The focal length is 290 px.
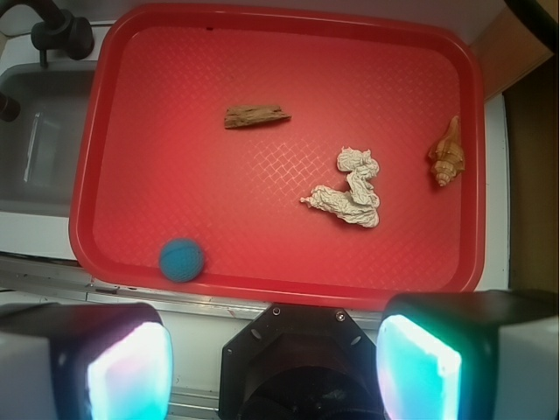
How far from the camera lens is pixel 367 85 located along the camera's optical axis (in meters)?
0.30

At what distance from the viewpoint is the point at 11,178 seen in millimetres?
301

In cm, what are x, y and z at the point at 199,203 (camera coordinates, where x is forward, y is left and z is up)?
(29.3, 6.7, 1.1)

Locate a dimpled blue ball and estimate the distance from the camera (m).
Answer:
(182,259), 0.261 m

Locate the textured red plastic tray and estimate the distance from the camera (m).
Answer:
(262, 262), 0.287 m

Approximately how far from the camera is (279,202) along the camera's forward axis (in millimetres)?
292

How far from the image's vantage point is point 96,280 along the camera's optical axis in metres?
0.29

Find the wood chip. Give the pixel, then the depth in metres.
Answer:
(255, 117), 0.287 metres

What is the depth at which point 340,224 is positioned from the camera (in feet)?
0.95

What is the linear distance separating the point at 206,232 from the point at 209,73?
0.17m

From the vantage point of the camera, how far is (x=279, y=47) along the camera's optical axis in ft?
1.01

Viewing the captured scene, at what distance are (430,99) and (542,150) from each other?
124 millimetres

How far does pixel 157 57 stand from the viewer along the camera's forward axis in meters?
0.31

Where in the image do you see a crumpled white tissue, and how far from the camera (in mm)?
(361, 192), 265 mm

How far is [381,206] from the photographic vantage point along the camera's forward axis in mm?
291

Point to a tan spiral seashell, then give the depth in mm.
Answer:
[447,153], 276 mm

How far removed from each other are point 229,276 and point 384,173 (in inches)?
7.42

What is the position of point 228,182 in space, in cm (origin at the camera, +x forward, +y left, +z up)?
(29.4, 3.8, 3.2)

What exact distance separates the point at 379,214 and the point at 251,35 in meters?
0.24
